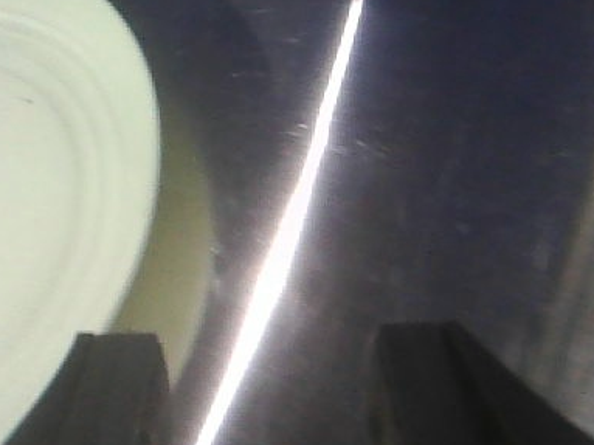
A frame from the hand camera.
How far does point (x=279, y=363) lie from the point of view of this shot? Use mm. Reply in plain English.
The camera is 218 mm from point (x=279, y=363).

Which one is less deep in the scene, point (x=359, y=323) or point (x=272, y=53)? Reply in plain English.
Going with point (x=359, y=323).

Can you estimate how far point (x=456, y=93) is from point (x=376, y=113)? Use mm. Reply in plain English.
Best guess: 27 mm.

